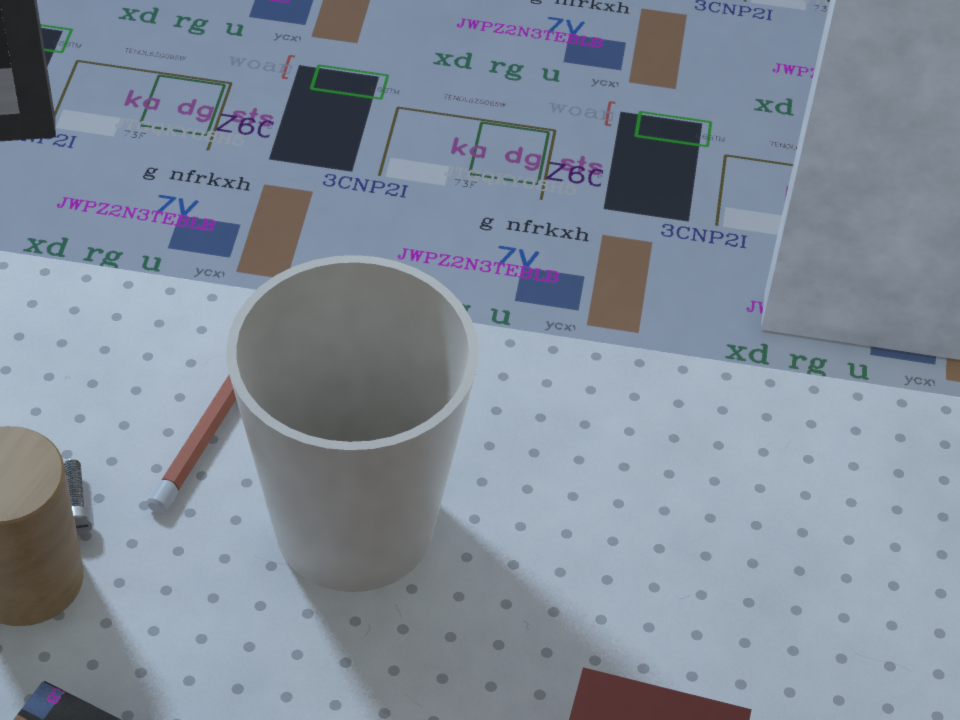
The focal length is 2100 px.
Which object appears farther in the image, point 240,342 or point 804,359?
point 804,359

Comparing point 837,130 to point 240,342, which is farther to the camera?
point 837,130

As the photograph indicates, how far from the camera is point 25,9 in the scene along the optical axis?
0.568 meters

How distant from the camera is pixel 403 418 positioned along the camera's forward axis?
2.271ft

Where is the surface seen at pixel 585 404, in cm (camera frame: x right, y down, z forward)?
(3.7, 1.6, 73.8)

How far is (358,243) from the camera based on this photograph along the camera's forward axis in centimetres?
203.7

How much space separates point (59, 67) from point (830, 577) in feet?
5.321

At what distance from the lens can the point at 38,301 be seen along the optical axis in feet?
2.485

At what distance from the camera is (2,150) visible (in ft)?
6.875

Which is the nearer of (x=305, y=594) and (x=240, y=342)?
(x=240, y=342)

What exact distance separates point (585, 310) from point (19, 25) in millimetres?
1441

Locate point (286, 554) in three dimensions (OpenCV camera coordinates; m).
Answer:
(-0.063, 0.064, 0.685)

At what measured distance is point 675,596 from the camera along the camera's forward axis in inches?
27.13

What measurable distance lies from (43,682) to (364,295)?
15.4cm

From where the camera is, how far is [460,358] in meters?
0.644

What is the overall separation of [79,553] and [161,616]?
3.3cm

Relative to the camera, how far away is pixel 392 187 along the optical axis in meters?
2.086

